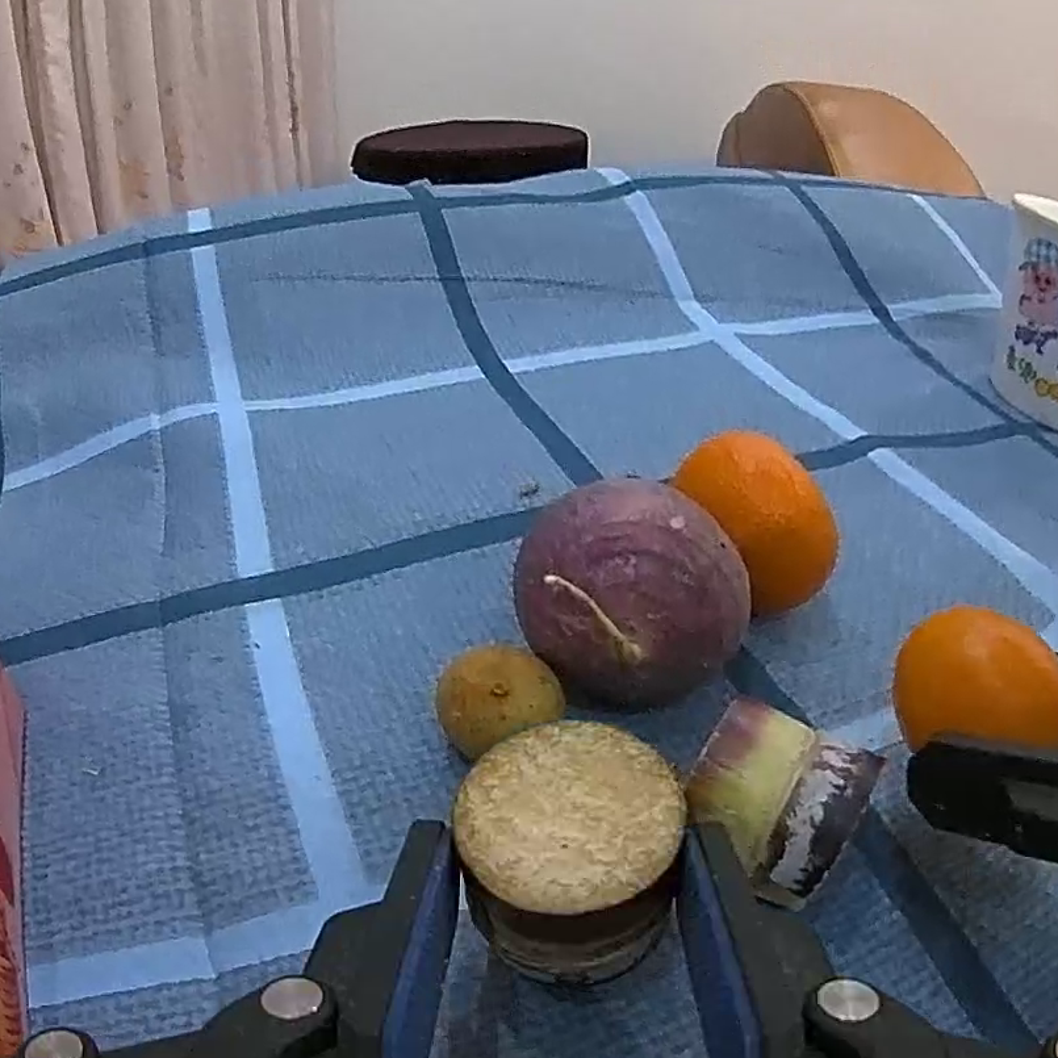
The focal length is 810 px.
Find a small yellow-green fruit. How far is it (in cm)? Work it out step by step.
Position in the image: (497, 702)
Endpoints: (437, 722), (546, 667)
Span in pixels = sqrt((546 - 437)^2 + (722 - 667)^2) = 122 px
Real span ≈ 2.5 cm
Depth = focal length * real span / span in pixels = 810 * 2.5 / 122 = 16.6 cm
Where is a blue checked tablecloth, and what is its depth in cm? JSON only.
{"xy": [291, 351], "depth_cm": 29.9}
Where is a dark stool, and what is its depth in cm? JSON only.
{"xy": [471, 150], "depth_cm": 168.2}
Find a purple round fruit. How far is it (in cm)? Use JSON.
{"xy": [628, 594], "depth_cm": 15.3}
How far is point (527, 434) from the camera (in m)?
0.27
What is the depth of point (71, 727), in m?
0.17
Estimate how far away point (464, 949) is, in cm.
14.0
